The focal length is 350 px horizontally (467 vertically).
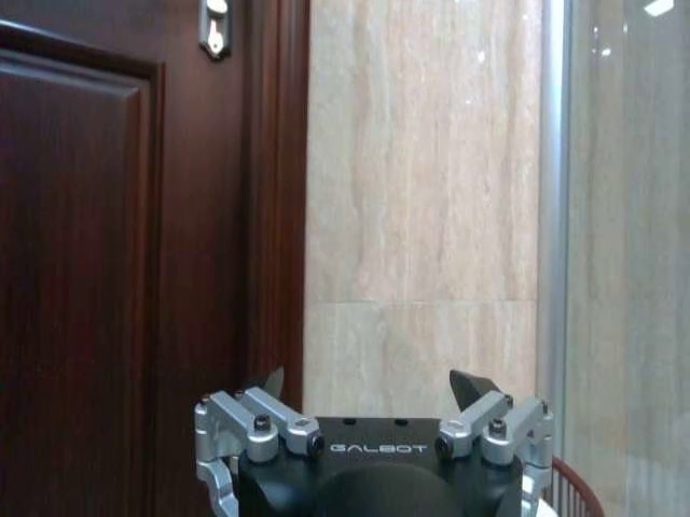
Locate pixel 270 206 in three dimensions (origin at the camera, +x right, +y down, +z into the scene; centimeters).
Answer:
(-11.5, -5.4, 49.0)

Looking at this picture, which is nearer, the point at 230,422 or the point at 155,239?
the point at 230,422

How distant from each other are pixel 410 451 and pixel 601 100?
730 millimetres

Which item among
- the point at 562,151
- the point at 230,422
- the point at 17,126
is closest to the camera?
the point at 230,422

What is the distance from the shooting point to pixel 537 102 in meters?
0.70

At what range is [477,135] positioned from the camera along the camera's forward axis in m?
0.64

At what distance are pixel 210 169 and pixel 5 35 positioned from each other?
0.27 metres

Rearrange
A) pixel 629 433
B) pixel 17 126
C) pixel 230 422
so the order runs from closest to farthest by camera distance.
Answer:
pixel 230 422
pixel 17 126
pixel 629 433

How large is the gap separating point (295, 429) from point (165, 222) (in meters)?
0.48

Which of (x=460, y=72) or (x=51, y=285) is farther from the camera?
(x=460, y=72)

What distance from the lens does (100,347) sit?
49.4cm

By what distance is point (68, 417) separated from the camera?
18.91 inches

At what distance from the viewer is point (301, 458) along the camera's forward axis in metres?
0.13

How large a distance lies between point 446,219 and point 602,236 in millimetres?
288

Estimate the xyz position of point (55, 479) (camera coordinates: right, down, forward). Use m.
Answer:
(-0.407, 0.228, 0.475)

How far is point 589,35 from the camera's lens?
671 mm

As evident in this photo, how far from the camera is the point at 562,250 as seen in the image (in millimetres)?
677

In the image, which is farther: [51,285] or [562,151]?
[562,151]

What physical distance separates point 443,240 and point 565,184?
0.910 ft

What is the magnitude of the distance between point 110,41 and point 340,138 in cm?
33.9

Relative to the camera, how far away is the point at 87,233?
485mm

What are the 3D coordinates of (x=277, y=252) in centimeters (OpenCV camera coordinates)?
(-10.4, -0.6, 48.7)

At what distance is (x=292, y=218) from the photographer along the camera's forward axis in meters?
0.49
